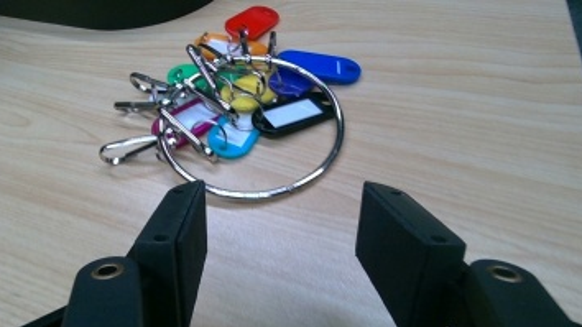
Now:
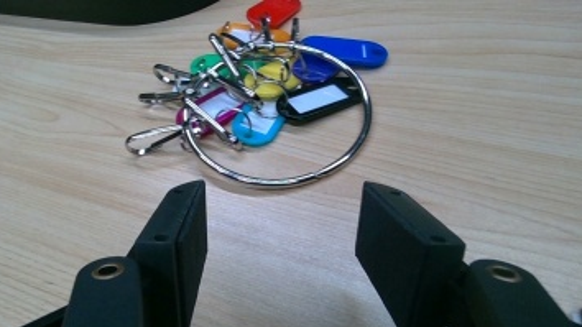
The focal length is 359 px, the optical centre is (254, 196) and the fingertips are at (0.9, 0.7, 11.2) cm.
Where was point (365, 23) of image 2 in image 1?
[340, 39]
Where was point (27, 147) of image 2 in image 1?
out of view
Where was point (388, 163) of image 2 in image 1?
[358, 178]
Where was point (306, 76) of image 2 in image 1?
[282, 90]
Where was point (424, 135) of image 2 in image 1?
[393, 152]
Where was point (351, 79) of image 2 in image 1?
[325, 94]
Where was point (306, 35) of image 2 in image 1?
[283, 49]
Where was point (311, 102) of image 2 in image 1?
[286, 116]
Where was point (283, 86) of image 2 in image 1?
[259, 99]
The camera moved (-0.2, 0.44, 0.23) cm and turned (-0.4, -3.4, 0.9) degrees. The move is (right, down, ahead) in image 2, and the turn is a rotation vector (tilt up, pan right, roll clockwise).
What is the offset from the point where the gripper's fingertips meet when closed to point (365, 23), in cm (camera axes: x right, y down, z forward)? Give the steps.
In image 1: (340, 39)
Lens distortion: small
Corrected for the turn = (340, 39) rotated by (0.4, 3.4, -0.9) degrees = (361, 32)
Parallax in y = 32 - 23 = 9 px, too small to triangulate
Depth by eye: about 21.5 cm
Right of the camera = (x - centre x) * depth / focal length = (365 - 254) * 21.5 / 359 = 6.6 cm
Down from the camera = (y - centre y) * depth / focal length = (23 - 196) * 21.5 / 359 = -10.4 cm
Offset = (right, down, depth) - fingertips = (6.6, -10.4, 21.5) - (0.9, 0.7, 11.2) = (5.7, -11.1, 10.3) cm
Between the fingers? no
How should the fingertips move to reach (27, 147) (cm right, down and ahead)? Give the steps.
In image 1: out of view, so can't triangulate
Depth by eye: about 18.9 cm
Right of the camera: about -12.1 cm
Down from the camera: about -2.7 cm
Offset = (right, down, depth) - fingertips = (-12.1, -2.7, 18.9) - (0.9, 0.7, 11.2) = (-13.0, -3.4, 7.7) cm
Between the fingers? no
